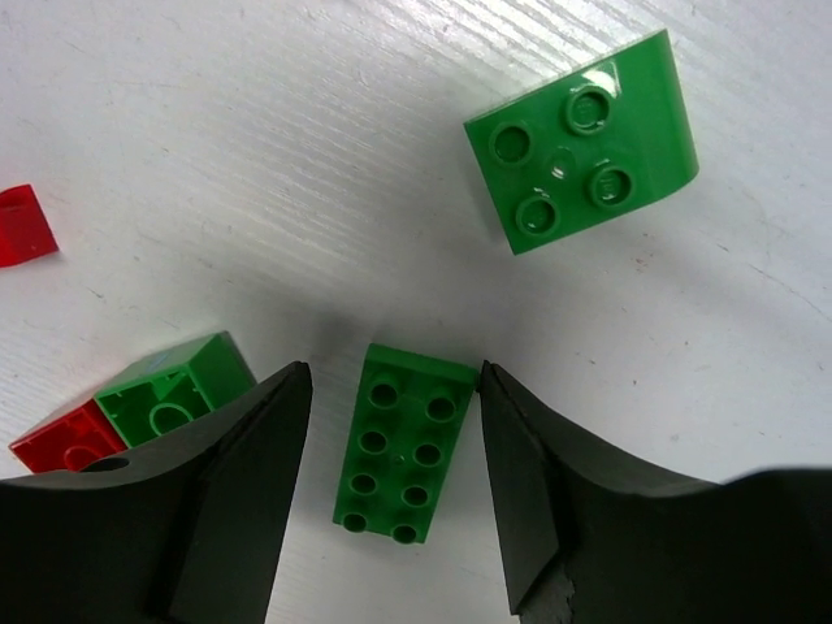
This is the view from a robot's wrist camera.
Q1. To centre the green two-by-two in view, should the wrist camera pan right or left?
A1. right

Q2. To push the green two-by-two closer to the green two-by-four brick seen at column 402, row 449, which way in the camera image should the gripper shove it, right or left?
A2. left

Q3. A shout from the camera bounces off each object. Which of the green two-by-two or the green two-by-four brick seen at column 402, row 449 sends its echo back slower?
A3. the green two-by-four brick

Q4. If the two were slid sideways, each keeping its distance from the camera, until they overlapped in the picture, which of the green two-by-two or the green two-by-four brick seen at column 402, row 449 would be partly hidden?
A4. the green two-by-four brick

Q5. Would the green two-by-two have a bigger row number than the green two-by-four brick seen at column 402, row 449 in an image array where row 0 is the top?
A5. no

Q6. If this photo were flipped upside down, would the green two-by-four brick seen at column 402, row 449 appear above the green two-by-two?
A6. yes

